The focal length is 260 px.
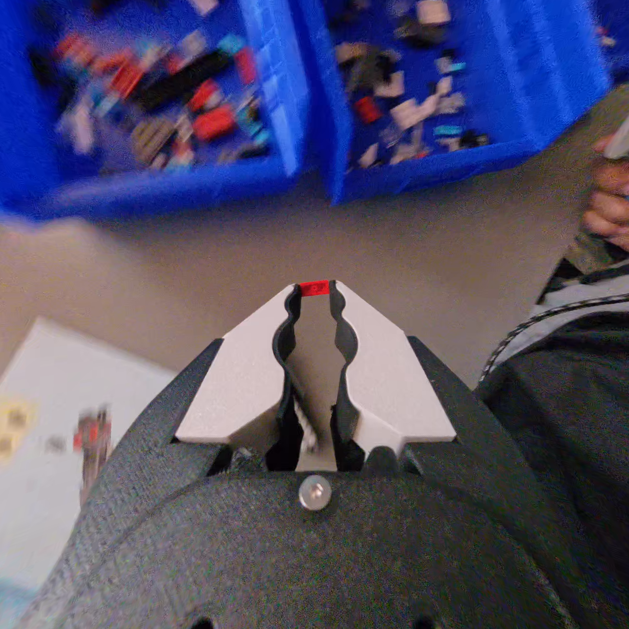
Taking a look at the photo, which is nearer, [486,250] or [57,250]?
[57,250]

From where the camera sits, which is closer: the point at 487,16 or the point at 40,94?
the point at 40,94

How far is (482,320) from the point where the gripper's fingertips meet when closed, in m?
0.229

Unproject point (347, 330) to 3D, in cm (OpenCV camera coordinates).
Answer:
(1.2, 0.6, 10.1)

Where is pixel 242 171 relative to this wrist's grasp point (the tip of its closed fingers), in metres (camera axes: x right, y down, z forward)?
(-0.054, -0.091, 0.046)

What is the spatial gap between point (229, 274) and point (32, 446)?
0.208 metres

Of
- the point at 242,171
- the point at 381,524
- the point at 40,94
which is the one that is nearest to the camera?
the point at 381,524

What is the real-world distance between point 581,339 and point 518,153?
172mm

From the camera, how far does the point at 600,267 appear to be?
326 millimetres

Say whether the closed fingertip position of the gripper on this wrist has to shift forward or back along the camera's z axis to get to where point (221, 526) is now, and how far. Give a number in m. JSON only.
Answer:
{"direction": "back", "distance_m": 0.106}

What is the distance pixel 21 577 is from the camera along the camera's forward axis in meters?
0.207

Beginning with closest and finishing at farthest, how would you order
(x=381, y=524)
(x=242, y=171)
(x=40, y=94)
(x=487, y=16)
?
(x=381, y=524)
(x=242, y=171)
(x=40, y=94)
(x=487, y=16)

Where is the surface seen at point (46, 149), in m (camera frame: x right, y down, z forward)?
(-0.220, -0.136, 0.217)

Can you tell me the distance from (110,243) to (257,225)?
0.127 metres

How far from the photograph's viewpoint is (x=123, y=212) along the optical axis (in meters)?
0.201

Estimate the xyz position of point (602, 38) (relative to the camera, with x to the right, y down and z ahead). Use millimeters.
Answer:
(347, -332, 318)

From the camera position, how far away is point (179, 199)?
0.658 ft

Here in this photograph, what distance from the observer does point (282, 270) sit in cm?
25.4

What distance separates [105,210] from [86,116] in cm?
9.9

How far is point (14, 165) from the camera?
0.612 ft

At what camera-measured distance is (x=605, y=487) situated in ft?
0.610

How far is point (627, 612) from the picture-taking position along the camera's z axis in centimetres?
17.1

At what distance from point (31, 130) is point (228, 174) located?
164 millimetres

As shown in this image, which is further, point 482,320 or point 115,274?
point 482,320

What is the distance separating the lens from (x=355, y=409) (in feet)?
0.229

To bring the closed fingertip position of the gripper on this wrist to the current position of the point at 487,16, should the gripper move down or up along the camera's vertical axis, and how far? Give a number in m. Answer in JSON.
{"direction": "up", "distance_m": 0.264}

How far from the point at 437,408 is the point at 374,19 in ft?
1.275
